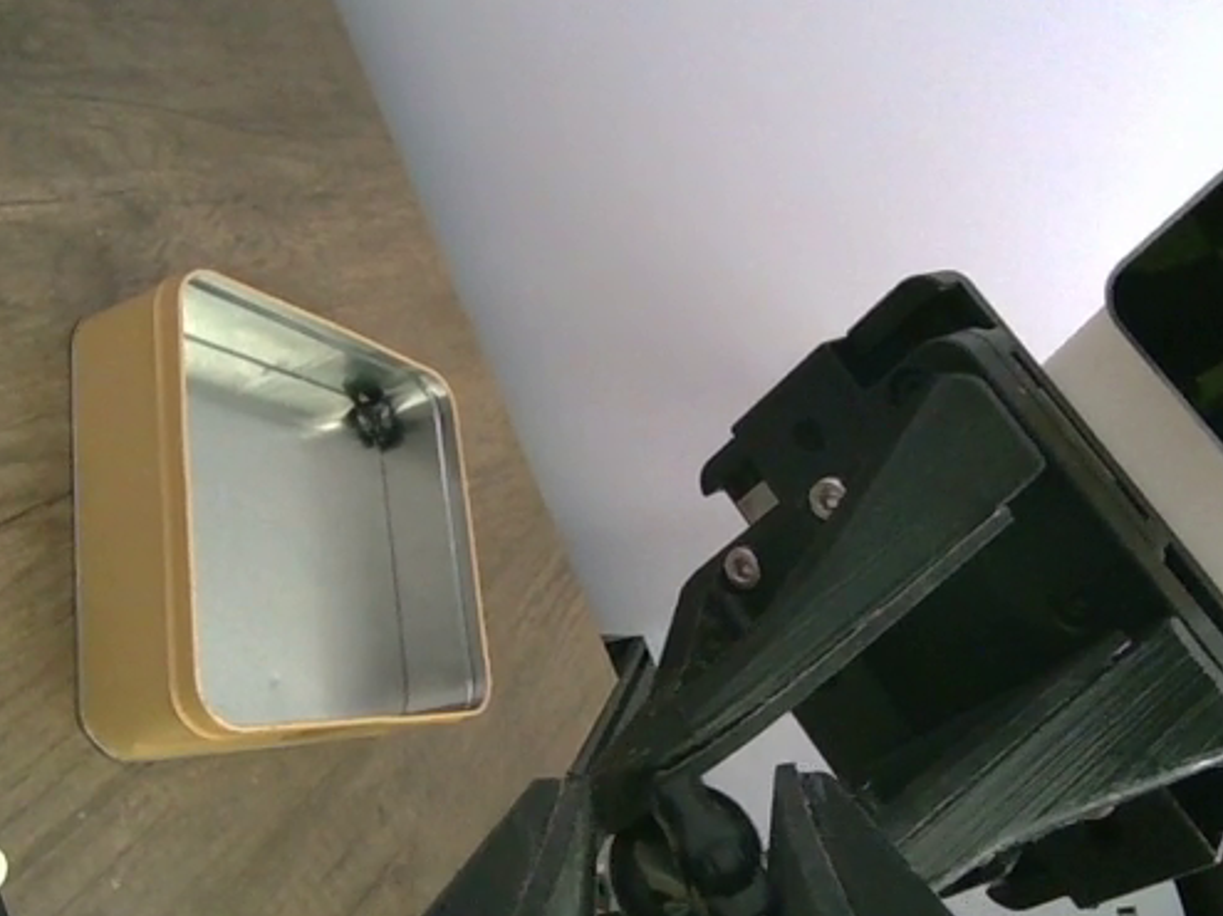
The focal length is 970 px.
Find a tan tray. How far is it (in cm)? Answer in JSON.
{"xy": [276, 553], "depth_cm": 45.6}
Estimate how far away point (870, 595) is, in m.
0.12
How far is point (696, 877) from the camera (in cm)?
9.8
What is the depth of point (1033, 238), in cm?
64.6
